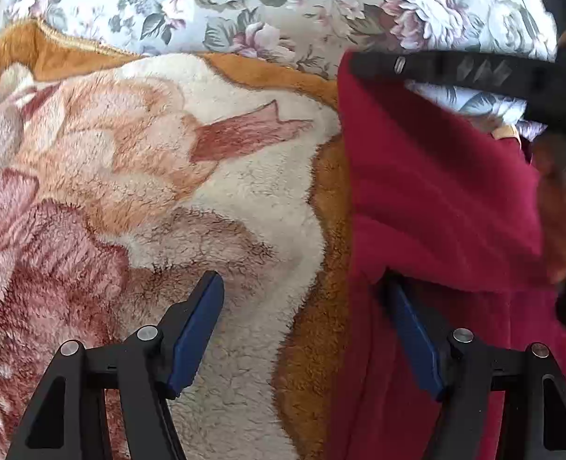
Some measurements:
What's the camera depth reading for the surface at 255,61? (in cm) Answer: 22.0
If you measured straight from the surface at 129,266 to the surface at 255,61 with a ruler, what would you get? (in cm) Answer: 19.6
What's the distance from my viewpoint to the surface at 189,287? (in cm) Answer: 12.6
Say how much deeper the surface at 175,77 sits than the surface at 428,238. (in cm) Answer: 7.0
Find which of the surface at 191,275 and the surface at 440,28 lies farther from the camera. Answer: surface at 440,28
